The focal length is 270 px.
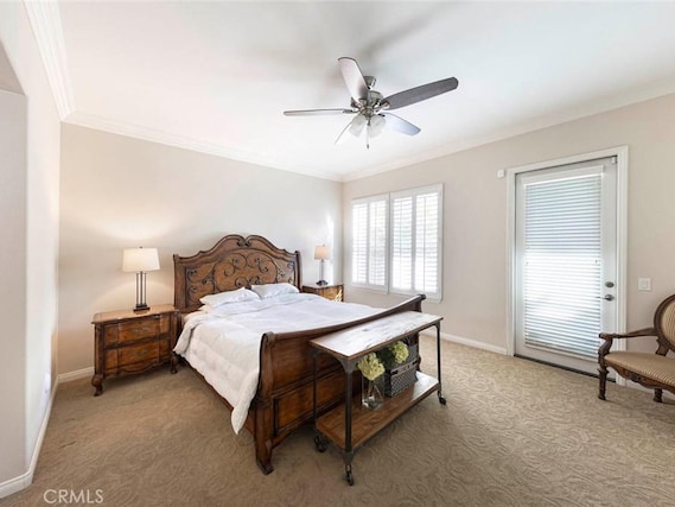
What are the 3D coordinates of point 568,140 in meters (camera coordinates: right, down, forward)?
(2.57, -1.25, 2.88)

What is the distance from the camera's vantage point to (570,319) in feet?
9.57

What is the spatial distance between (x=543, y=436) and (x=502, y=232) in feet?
7.42

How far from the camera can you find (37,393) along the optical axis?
2014 mm

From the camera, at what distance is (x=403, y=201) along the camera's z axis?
14.8ft

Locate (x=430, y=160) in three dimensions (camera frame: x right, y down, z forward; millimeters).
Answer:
(1450, -1432, 4159)

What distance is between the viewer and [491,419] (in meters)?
2.16

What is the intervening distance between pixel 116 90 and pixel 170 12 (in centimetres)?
134

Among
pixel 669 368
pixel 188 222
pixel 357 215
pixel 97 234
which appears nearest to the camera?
pixel 669 368

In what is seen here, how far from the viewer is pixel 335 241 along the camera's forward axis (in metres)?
5.50

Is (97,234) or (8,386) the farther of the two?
(97,234)

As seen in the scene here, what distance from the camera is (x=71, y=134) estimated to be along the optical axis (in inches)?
120

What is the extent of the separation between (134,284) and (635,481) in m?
4.70

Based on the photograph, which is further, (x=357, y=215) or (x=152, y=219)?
(x=357, y=215)

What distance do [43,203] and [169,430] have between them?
6.49 ft

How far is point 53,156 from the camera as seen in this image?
8.80 ft

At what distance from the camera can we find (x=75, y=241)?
309 cm

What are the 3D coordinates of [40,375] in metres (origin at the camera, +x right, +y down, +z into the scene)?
(-2.15, 0.89, 2.13)

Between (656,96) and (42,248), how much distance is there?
5.37 m

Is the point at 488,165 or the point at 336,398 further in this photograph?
the point at 488,165

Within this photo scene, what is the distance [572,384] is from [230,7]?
426cm

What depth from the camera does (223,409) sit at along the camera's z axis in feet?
8.11

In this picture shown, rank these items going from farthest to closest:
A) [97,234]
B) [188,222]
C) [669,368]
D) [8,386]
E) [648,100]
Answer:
[188,222], [97,234], [648,100], [669,368], [8,386]
